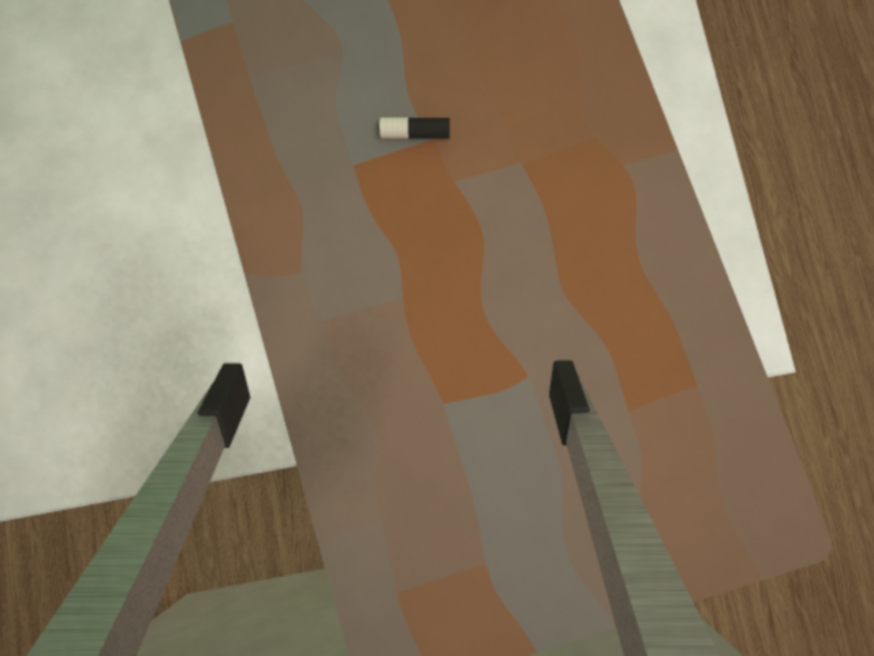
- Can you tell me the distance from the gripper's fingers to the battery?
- 28.7 centimetres
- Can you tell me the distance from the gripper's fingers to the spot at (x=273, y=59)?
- 36.0 centimetres
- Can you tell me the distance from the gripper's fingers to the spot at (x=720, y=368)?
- 30.5 centimetres
